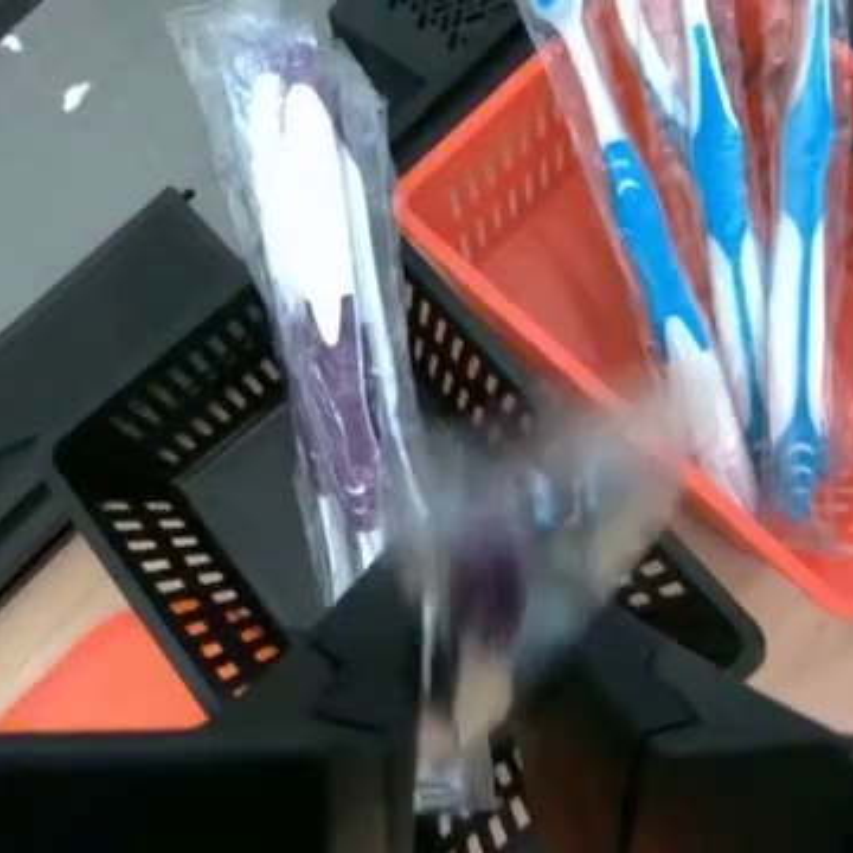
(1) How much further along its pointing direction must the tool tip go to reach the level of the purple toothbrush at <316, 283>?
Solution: 9.0 cm
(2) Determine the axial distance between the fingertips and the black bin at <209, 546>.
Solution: 11.1 cm
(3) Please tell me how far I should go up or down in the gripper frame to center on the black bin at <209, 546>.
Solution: down 5.6 cm
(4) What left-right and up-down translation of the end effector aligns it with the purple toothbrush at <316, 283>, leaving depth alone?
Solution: left 2.6 cm and up 2.6 cm
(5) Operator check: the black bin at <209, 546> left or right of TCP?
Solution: left
